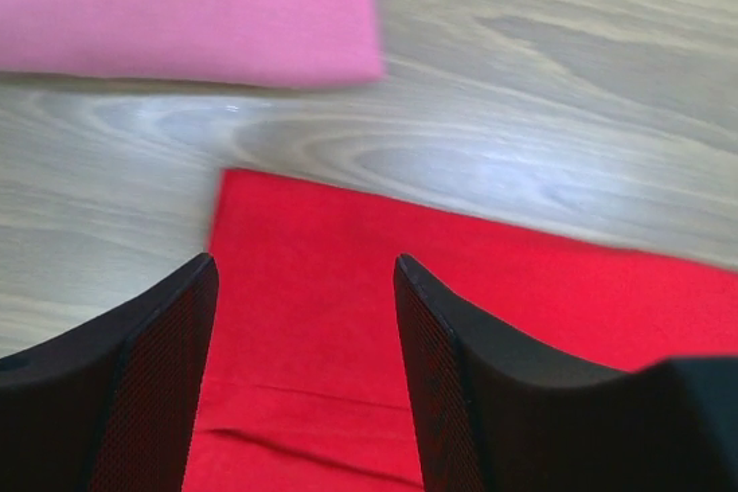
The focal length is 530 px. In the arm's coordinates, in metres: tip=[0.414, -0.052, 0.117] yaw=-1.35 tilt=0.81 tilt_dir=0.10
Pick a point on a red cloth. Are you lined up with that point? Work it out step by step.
Red cloth: at (304, 432)
Spot straight below the gripper: (284, 224)
Offset right in the picture ≈ 0.009 m
Offset up in the picture ≈ -0.105 m
Picture right, in the arm's axes = (cos(yaw), sin(yaw)) = (cos(-1.35), sin(-1.35)) = (0.219, -0.976)
Picture up, in the arm's axes = (-sin(yaw), cos(yaw)) = (0.976, 0.219)
Move = offset right · picture right + offset up · picture up = 0.009 · (0.219, -0.976) + (-0.105) · (0.976, 0.219) = (-0.101, -0.032) m
New position = tip + move = (0.414, -0.052) + (-0.101, -0.032) = (0.313, -0.084) m
Distance to move = √((-0.101)² + (-0.032)²) = 0.106 m
Lined up (within 0.02 m)? 0.106 ≥ 0.02, so no
